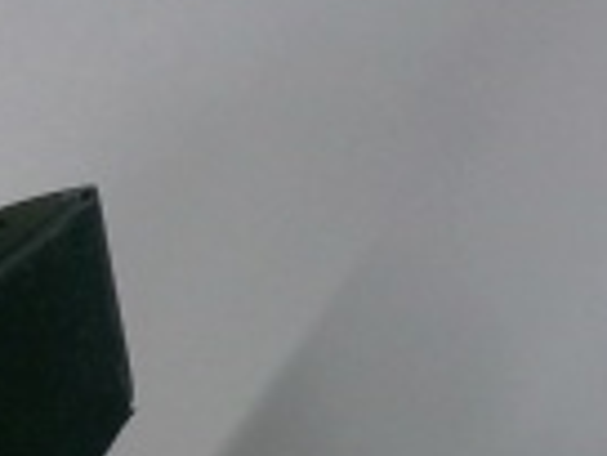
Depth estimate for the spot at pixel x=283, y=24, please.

150 mm from the camera.

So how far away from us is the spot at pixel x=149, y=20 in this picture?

The spot at pixel x=149, y=20 sits about 157 mm away.

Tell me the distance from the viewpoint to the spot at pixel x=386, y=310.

About 124 mm from the camera.

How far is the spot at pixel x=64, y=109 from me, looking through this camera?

I'd say 153 mm.

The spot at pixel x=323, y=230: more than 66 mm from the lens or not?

Yes

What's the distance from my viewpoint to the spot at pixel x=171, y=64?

Estimated at 152 mm.

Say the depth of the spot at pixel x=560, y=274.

The camera is 120 mm from the spot at pixel x=560, y=274.

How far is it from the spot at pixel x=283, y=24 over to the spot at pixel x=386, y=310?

approx 50 mm

